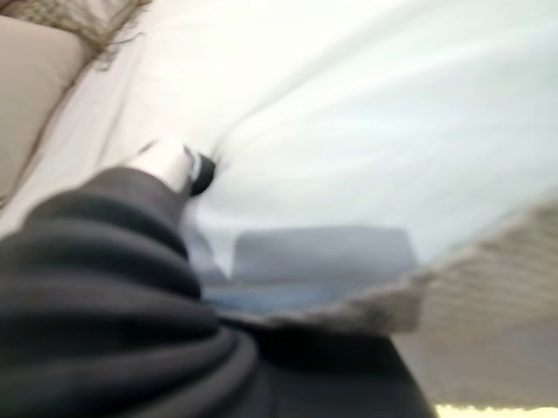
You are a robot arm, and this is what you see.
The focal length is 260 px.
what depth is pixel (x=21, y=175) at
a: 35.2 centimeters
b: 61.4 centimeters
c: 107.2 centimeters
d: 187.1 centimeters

b

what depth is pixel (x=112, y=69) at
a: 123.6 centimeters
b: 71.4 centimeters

b

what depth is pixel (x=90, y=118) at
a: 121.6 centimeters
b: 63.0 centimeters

b

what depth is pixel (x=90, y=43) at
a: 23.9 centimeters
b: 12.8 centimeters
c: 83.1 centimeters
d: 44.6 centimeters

c

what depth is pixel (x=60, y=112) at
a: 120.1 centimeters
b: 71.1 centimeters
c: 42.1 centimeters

b

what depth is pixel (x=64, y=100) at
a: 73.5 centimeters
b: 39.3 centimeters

a

